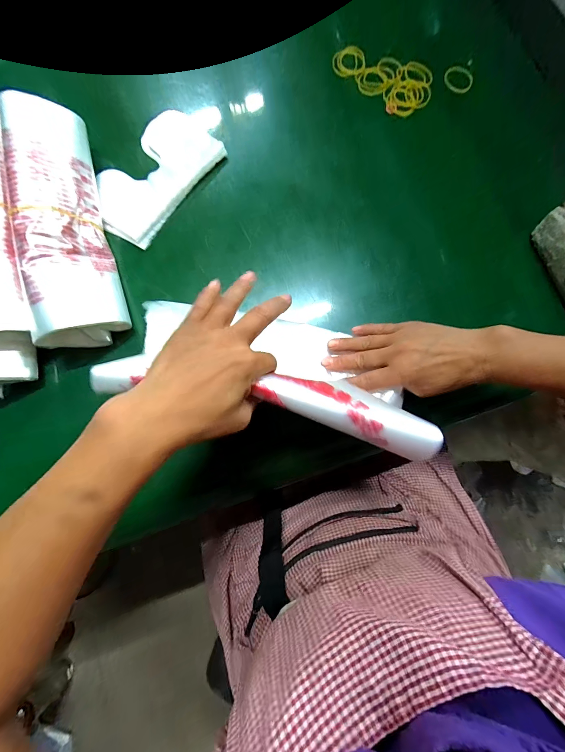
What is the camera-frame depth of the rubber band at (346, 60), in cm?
45.5
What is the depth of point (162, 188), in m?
0.408
